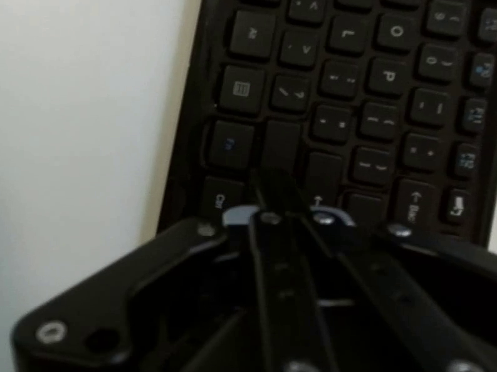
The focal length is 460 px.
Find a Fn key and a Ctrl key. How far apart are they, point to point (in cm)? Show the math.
Fn key: at (230, 144), depth ≈ 19.2 cm
Ctrl key: at (220, 195), depth ≈ 19.2 cm
Gap in the image plane ≈ 2.1 cm
Depth gap = 19.2 − 19.2 = 0.0 cm
Distance = √(gap in the image plane² + depth gap²) = √(2.1² + 0.0²) = 2.1 cm
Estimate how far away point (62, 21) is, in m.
0.205
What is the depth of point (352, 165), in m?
0.191
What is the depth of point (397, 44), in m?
0.191
